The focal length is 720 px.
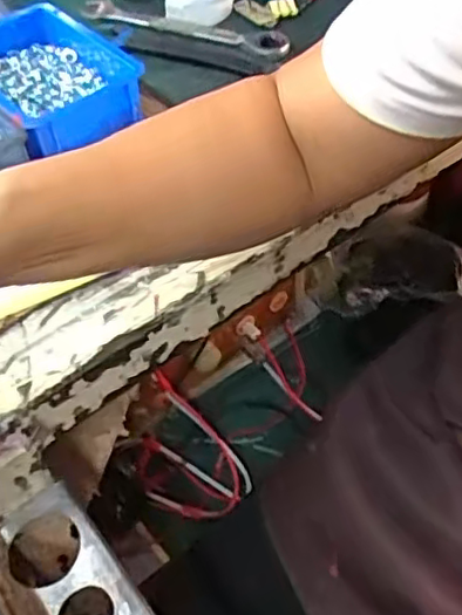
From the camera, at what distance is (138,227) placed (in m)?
0.33

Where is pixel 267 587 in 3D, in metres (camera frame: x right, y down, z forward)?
(0.032, 0.233, 0.627)

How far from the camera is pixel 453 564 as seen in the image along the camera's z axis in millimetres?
489

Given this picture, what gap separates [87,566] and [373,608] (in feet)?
0.69

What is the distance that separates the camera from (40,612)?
0.40m

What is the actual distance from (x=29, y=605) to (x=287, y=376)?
534 mm

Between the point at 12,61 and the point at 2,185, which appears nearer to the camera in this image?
the point at 2,185

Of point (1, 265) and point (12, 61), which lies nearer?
point (1, 265)

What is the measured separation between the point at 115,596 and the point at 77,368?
0.395 ft

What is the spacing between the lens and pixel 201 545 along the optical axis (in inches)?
25.82

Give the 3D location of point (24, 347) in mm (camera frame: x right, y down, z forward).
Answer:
(-119, 22, 423)

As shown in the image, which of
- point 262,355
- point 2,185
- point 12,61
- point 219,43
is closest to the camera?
point 2,185

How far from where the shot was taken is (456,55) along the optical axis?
0.28 metres

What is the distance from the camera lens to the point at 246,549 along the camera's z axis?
2.123ft

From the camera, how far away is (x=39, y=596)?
1.312 feet

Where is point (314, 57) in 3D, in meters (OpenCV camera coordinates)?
(0.044, -0.130, 0.361)

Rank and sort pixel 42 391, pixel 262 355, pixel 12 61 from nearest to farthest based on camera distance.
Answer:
pixel 42 391
pixel 12 61
pixel 262 355

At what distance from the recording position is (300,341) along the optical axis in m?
0.92

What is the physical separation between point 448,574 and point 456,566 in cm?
1.2

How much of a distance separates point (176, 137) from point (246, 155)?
4.4 cm

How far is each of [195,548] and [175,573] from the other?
0.085 feet

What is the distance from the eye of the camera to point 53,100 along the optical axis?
525mm

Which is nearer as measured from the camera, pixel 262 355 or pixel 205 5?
pixel 205 5
